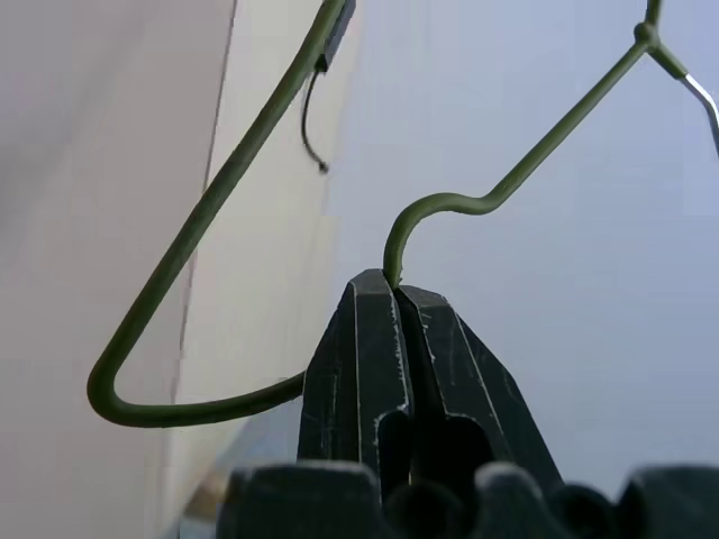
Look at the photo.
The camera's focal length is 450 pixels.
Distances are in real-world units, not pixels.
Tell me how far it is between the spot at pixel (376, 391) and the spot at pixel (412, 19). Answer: Approx. 27.5 inches.
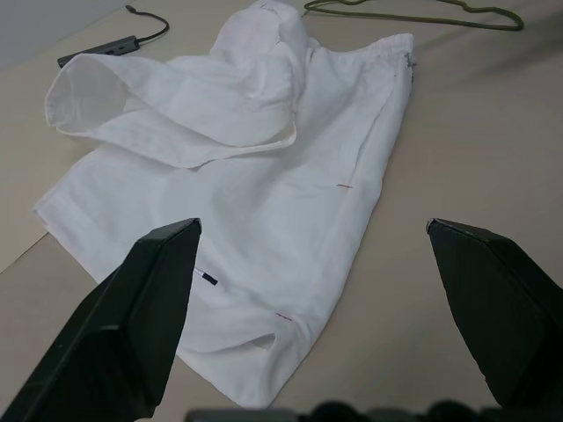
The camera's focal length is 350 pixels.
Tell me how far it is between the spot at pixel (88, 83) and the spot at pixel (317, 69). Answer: Approx. 8.5 inches.
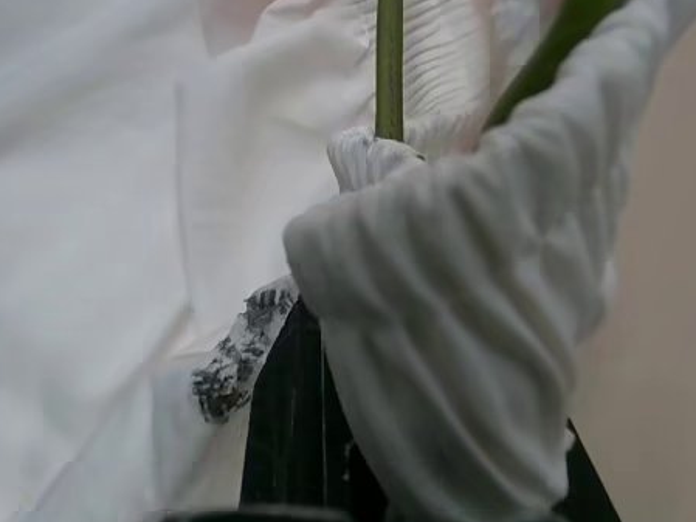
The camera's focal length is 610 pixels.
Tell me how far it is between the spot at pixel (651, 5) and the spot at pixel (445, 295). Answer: Approx. 2.2 inches.
